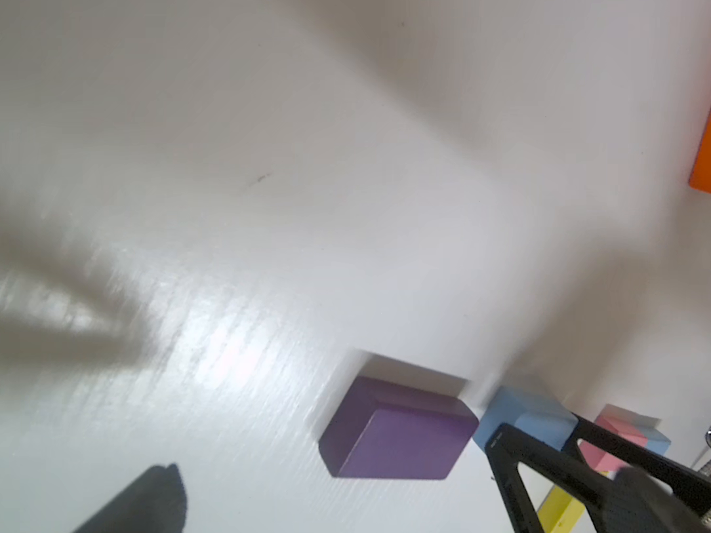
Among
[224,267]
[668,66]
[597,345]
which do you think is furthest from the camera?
[597,345]

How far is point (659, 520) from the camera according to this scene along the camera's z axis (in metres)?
0.07

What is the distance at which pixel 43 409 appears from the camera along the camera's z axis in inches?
4.35

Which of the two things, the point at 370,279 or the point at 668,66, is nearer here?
the point at 370,279

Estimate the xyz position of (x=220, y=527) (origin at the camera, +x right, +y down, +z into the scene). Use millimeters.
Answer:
(-43, 80, 154)

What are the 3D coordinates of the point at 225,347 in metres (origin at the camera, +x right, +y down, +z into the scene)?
(-0.035, 0.020, 0.125)

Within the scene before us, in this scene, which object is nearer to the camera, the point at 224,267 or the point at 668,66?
the point at 224,267

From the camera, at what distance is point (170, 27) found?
8.7 centimetres

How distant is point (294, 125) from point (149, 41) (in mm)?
33

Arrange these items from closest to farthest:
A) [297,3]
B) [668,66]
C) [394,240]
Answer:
[297,3], [394,240], [668,66]

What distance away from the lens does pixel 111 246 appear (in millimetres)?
101

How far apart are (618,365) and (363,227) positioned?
0.712 feet

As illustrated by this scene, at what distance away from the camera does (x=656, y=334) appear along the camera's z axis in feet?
0.88

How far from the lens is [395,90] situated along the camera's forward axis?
0.374ft

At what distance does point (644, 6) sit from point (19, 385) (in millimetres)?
211

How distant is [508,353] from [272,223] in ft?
0.42

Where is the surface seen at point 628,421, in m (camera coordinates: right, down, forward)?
(0.202, 0.106, 0.311)

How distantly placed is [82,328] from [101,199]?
29 millimetres

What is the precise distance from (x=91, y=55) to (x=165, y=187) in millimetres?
27

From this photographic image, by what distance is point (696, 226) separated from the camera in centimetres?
23.4

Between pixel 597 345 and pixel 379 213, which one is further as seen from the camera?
pixel 597 345

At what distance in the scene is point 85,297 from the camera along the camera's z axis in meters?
0.10

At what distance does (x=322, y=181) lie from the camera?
0.381 ft
